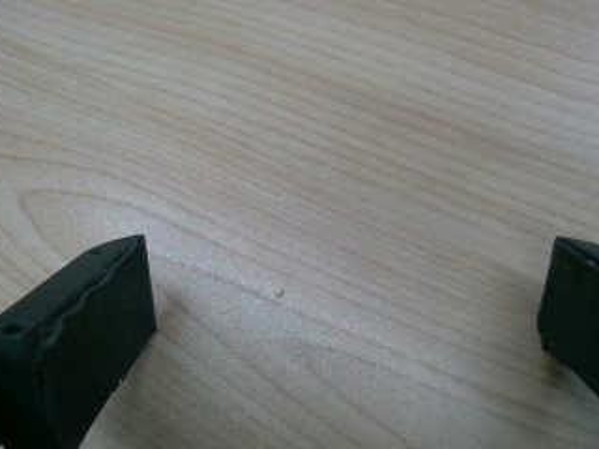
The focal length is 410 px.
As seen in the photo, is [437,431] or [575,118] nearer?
[437,431]

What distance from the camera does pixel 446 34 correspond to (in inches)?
5.49

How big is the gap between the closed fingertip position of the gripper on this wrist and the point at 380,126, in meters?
0.039

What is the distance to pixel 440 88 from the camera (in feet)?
0.420

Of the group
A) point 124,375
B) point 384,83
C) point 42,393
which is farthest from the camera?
point 384,83

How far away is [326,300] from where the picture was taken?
0.098 metres

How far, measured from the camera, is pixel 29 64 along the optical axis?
13.7 centimetres

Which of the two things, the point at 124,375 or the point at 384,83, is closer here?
the point at 124,375

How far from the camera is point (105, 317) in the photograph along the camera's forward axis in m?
0.069

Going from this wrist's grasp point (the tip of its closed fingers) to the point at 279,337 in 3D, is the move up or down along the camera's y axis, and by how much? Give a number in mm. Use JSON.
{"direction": "down", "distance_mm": 20}

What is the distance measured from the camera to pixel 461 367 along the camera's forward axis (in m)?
0.090

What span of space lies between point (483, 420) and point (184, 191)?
0.091 meters

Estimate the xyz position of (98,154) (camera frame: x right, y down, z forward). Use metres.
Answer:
(-0.059, -0.020, 0.119)

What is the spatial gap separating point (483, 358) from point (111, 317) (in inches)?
3.06

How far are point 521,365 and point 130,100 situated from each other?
0.131 m

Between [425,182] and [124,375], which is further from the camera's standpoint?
[425,182]

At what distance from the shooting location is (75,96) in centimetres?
13.0

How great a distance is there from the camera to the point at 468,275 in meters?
0.099

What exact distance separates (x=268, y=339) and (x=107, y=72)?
0.340ft

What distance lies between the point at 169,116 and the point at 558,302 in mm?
113

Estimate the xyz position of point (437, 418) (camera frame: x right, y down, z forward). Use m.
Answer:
(0.029, 0.041, 0.085)

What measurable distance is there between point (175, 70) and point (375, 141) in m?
0.070

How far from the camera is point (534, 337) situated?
9.2 centimetres

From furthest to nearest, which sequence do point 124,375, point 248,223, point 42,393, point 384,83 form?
point 384,83
point 248,223
point 124,375
point 42,393

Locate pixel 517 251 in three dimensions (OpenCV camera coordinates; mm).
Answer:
(55, 7, 102)

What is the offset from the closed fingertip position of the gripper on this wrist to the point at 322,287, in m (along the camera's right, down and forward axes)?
(-0.006, 0.009, -0.013)

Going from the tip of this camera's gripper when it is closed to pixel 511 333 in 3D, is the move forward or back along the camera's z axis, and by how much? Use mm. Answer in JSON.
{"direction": "back", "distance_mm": 19}
